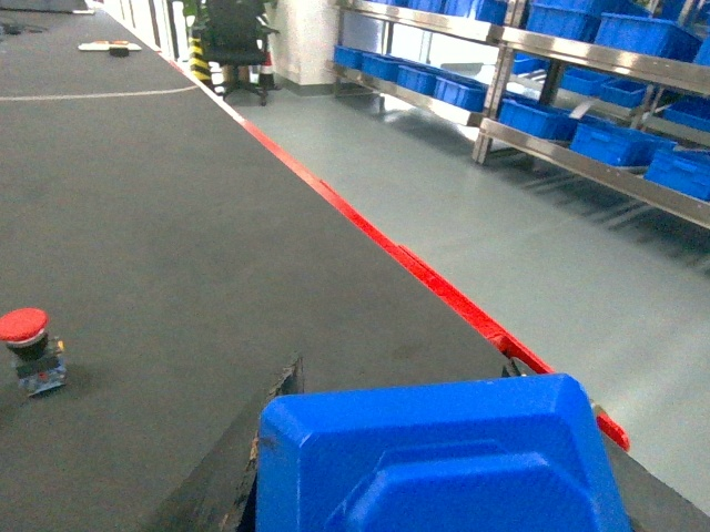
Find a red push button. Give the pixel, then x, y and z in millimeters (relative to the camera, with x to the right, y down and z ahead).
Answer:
[28,349], at (-288, 62, 382)

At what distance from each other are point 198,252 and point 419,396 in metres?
0.624

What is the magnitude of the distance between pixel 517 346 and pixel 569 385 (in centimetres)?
50.2

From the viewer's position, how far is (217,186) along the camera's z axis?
0.818 m

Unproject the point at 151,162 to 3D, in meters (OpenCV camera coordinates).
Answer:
(-0.420, -0.228, 0.881)

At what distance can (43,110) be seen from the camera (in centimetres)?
106.0

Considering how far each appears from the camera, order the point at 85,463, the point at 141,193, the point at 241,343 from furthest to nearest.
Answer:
the point at 141,193 > the point at 241,343 > the point at 85,463

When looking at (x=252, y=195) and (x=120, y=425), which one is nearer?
(x=120, y=425)

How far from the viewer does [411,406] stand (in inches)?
2.46

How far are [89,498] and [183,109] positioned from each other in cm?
105.1

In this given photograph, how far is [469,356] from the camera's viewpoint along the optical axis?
50.9 centimetres

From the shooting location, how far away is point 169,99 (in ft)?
4.001

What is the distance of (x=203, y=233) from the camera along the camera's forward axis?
2.229 ft

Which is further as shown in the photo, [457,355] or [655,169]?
[655,169]

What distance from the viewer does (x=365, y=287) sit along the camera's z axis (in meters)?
0.601

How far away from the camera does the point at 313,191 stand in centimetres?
83.8

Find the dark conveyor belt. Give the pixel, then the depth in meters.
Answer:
(168, 222), 0.698 meters

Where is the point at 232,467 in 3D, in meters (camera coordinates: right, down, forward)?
(-0.020, 0.028, 0.066)

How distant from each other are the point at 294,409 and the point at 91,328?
513mm
